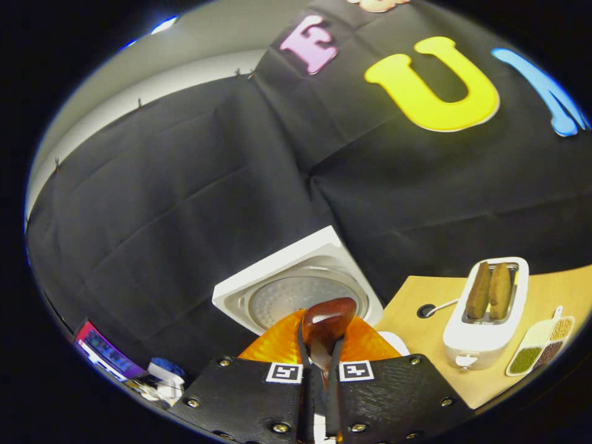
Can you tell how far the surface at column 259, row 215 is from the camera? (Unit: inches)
36.2
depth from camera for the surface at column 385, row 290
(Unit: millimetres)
709
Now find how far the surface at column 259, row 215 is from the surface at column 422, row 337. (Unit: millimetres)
830
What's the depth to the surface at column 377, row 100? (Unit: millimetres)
409
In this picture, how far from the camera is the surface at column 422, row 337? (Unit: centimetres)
32.1
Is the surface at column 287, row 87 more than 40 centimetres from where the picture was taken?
yes
